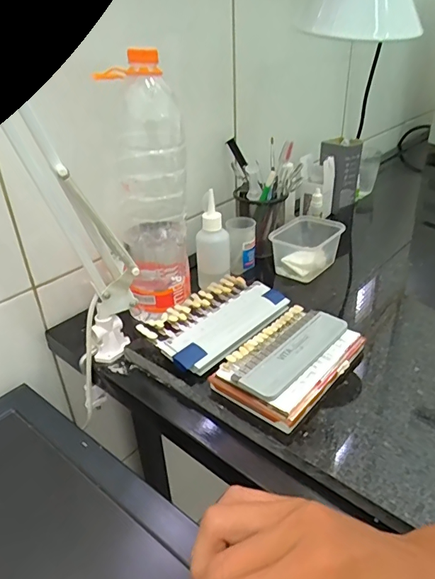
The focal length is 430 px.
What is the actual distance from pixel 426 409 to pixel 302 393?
4.62 inches

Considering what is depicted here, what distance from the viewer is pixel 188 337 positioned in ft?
1.59

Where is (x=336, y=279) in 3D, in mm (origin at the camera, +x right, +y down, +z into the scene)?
(327, -26, 1187)

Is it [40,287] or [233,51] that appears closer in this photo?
[40,287]

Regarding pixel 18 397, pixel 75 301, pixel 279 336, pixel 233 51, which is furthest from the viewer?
pixel 233 51

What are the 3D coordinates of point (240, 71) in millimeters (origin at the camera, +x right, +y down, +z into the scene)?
(38, -357, 711)

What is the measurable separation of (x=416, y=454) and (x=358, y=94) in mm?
877

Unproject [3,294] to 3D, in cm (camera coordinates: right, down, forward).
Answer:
(-26.2, 0.6, 53.2)

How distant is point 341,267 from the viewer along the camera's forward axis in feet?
3.85

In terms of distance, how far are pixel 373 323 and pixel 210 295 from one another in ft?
4.33

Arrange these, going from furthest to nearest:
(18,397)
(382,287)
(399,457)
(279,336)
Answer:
(382,287) > (18,397) > (279,336) > (399,457)

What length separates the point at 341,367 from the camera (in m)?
0.44

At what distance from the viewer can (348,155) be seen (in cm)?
82.9

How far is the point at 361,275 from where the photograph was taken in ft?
5.36

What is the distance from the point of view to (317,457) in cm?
36.5

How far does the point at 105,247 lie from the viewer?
46.8 centimetres

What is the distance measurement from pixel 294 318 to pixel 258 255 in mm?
244

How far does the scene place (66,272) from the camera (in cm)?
56.6

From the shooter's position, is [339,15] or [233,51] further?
[233,51]

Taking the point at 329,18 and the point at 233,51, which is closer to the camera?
the point at 329,18

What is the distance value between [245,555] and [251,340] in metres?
0.26

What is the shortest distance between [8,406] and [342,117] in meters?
0.92

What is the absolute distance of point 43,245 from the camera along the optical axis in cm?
53.7
